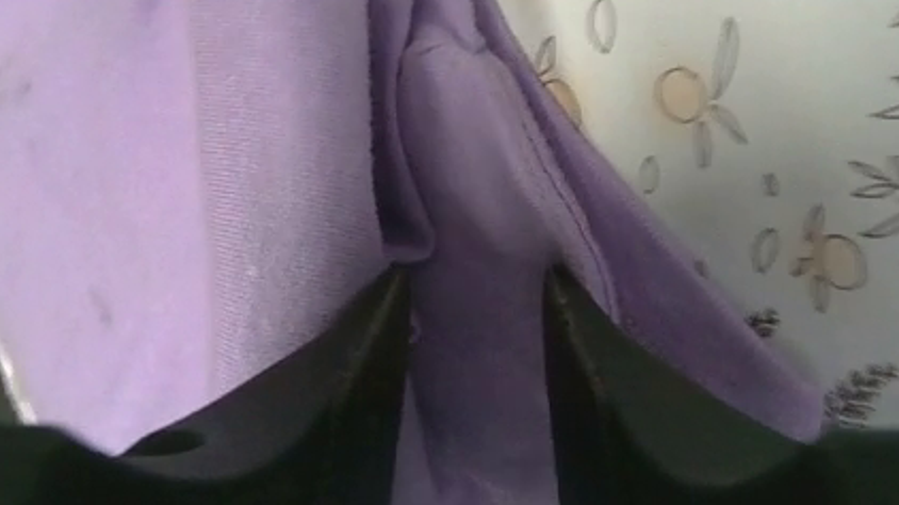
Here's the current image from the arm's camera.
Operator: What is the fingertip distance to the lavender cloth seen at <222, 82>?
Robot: Roughly 56 mm.
